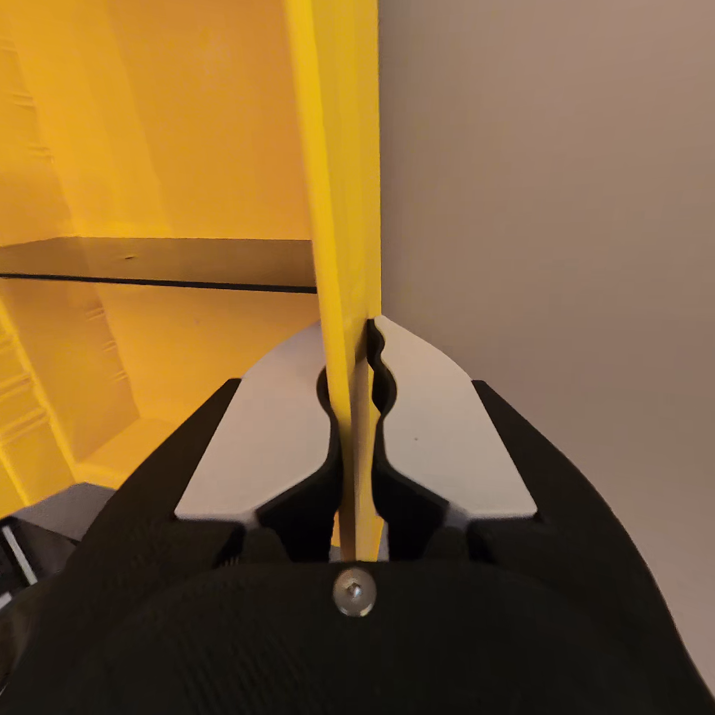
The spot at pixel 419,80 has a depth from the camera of 5.9 in.
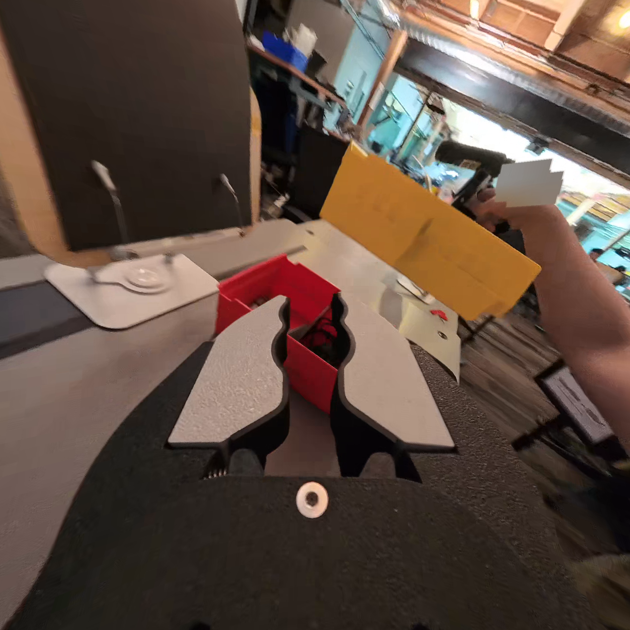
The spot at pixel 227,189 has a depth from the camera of 16.7 in.
